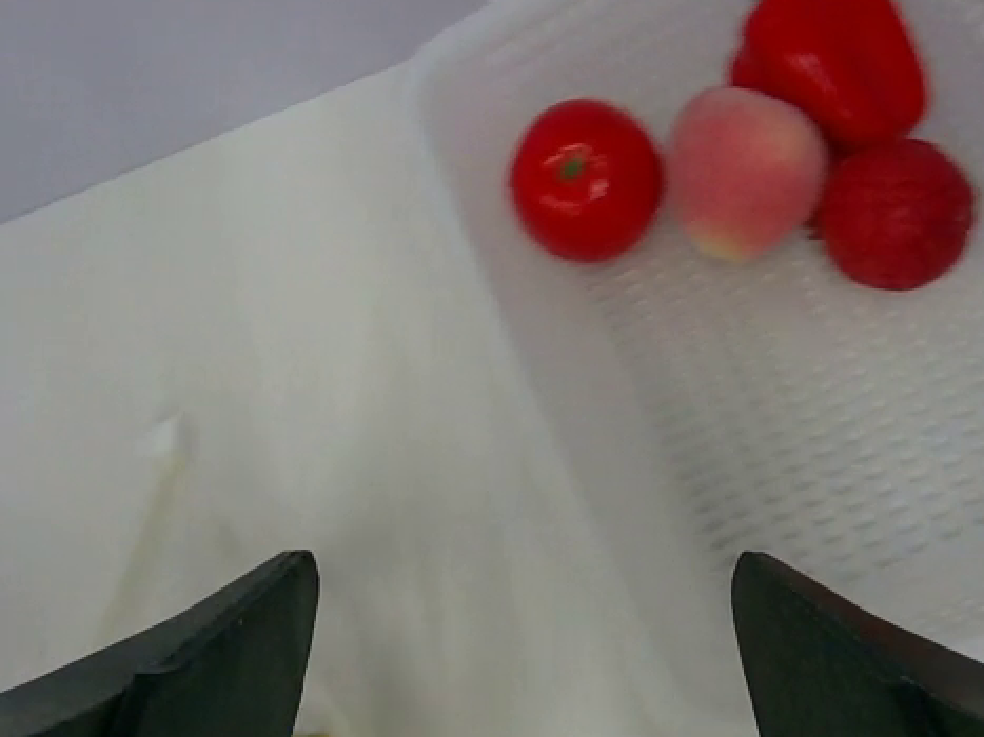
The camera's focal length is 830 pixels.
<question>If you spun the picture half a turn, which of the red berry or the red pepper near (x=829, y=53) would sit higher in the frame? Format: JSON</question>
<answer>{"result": "the red berry"}</answer>
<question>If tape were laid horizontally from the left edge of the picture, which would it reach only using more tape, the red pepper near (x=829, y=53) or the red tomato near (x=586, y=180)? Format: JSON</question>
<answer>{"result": "the red pepper"}</answer>
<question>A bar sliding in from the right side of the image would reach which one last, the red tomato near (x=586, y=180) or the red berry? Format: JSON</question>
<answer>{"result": "the red tomato"}</answer>
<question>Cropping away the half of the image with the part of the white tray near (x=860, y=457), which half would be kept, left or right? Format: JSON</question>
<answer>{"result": "left"}</answer>
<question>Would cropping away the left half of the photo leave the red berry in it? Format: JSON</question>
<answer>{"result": "yes"}</answer>
